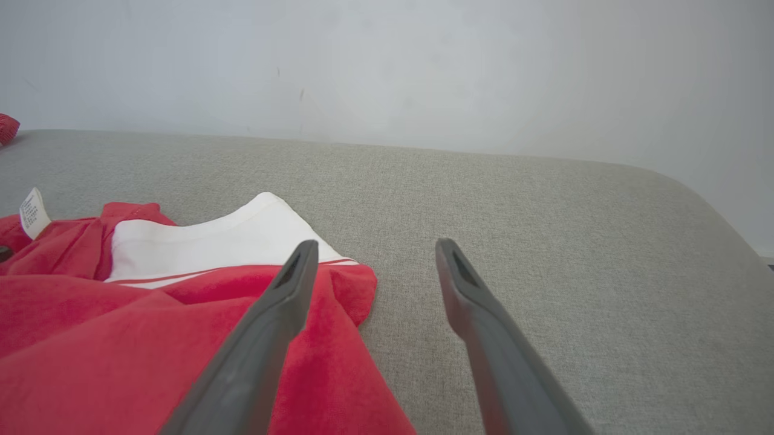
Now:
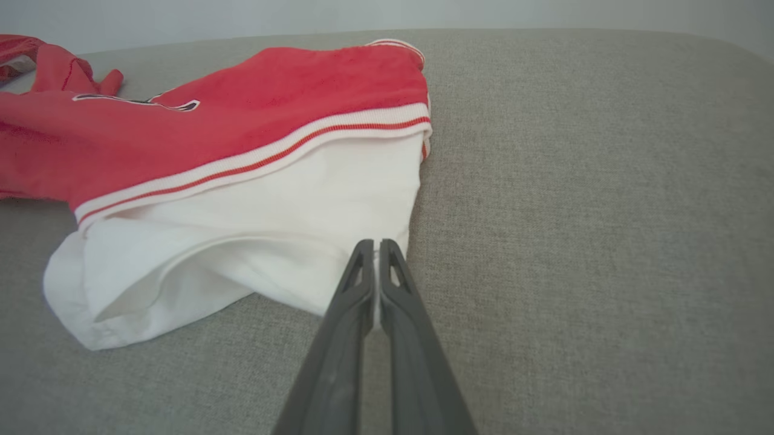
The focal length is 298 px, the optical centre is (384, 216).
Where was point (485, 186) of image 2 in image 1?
hidden
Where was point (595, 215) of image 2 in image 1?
[586, 410]
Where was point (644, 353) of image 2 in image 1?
out of view
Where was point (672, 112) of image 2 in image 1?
[637, 275]
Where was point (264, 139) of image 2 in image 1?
hidden
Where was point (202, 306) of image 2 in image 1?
out of view
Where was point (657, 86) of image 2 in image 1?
[622, 243]
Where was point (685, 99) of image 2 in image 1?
[646, 259]
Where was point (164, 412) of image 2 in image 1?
out of view
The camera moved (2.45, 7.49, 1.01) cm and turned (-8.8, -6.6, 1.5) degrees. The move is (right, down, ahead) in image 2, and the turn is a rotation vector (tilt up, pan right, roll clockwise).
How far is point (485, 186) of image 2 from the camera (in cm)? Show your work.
Same point in image 1: hidden, so can't triangulate
Depth by eye ≈ 15.3 cm
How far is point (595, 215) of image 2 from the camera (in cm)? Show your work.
Same point in image 1: (586, 410)
Lens distortion: too large to triangulate
Depth by eye ≈ 13.9 cm
